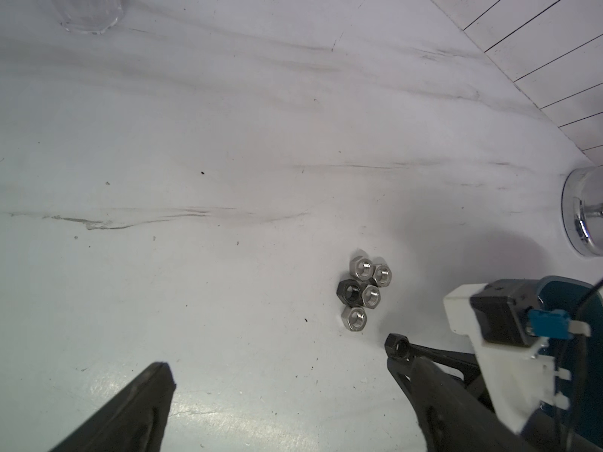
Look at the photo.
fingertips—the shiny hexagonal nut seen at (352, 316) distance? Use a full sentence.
The shiny hexagonal nut seen at (352, 316) sits 203 millimetres from the gripper's fingertips.

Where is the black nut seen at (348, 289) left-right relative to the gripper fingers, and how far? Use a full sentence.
The lateral move that lines the hand up with the black nut seen at (348, 289) is 74 millimetres to the right.

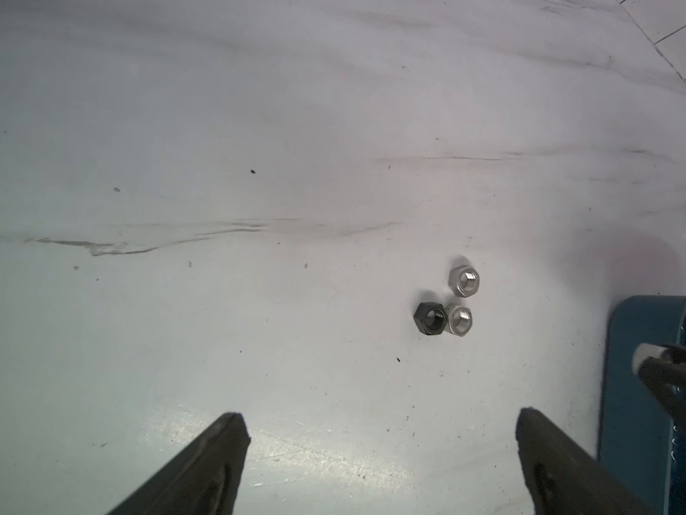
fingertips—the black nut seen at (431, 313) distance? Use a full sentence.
The black nut seen at (431, 313) sits 154 millimetres from the gripper's fingertips.

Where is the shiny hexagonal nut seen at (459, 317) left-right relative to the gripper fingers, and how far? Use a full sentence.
The lateral move that lines the hand up with the shiny hexagonal nut seen at (459, 317) is 79 millimetres to the right.

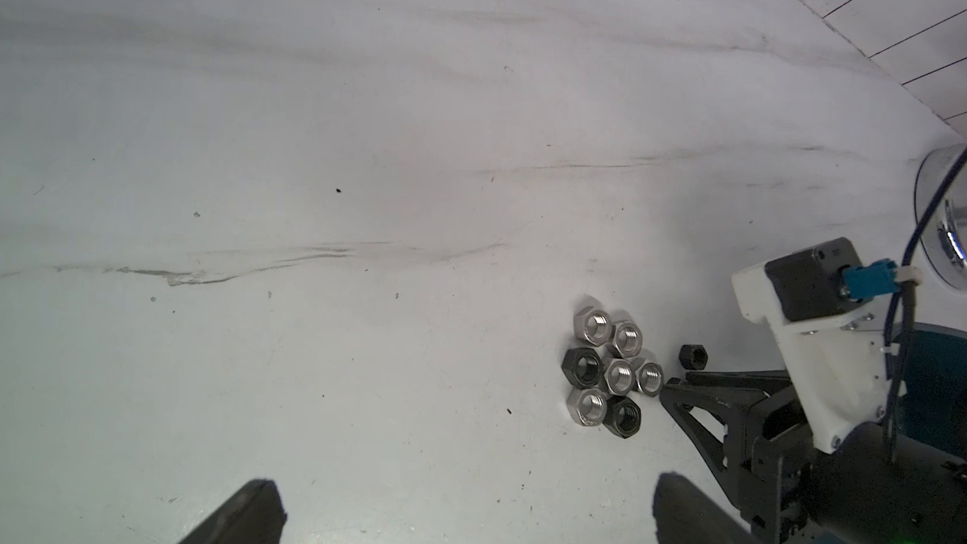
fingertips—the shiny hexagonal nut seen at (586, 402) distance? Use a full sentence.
The shiny hexagonal nut seen at (586, 402) sits 207 millimetres from the gripper's fingertips.

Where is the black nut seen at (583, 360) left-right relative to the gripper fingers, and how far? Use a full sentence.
The lateral move that lines the hand up with the black nut seen at (583, 360) is 93 millimetres to the right.

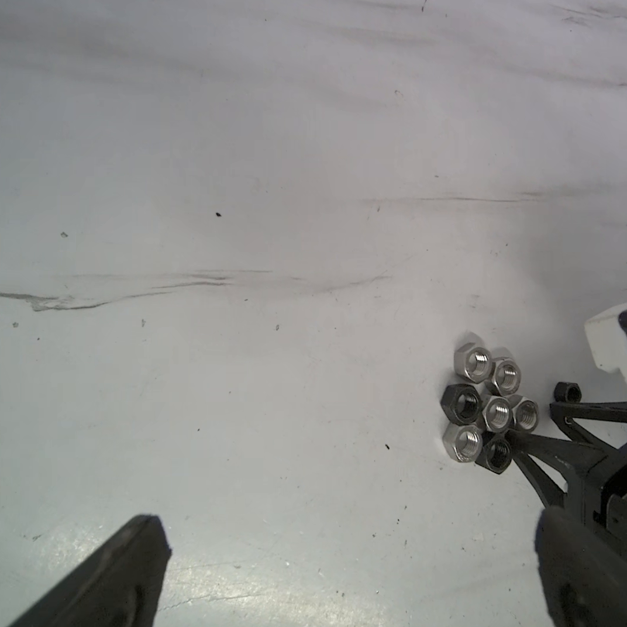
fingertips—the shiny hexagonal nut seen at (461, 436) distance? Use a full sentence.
The shiny hexagonal nut seen at (461, 436) sits 204 millimetres from the gripper's fingertips.

